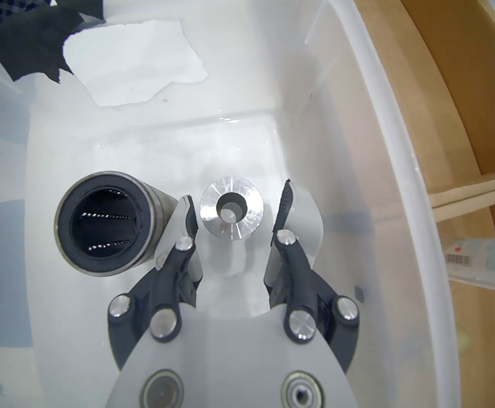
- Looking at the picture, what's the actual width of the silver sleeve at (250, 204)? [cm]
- 3.8 cm
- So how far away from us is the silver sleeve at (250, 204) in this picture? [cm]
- 10.9 cm
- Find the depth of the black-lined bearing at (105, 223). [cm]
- 10.4 cm
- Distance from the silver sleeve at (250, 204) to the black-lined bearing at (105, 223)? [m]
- 0.084 m
